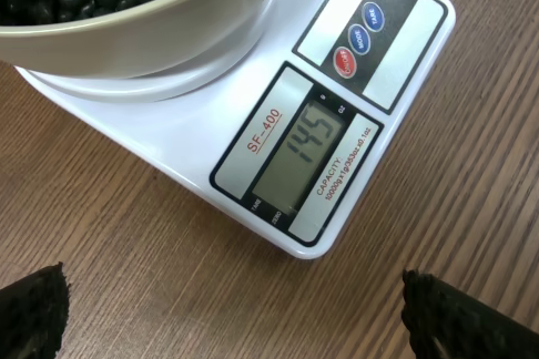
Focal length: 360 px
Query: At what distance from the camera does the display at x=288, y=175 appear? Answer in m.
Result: Looking through the camera, the display at x=288, y=175 is about 0.161 m away.
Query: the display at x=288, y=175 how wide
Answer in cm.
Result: The display at x=288, y=175 is roughly 1.9 cm across.
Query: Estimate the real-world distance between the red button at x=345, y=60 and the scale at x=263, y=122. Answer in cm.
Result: distance from the red button at x=345, y=60 to the scale at x=263, y=122 is roughly 5.1 cm
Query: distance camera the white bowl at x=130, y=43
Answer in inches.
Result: The z-distance from the camera to the white bowl at x=130, y=43 is 3.8 in.
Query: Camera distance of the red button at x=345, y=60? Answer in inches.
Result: The z-distance from the camera to the red button at x=345, y=60 is 6.8 in.
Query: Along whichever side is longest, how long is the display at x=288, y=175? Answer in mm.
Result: In real life, the display at x=288, y=175 is about 51 mm long.
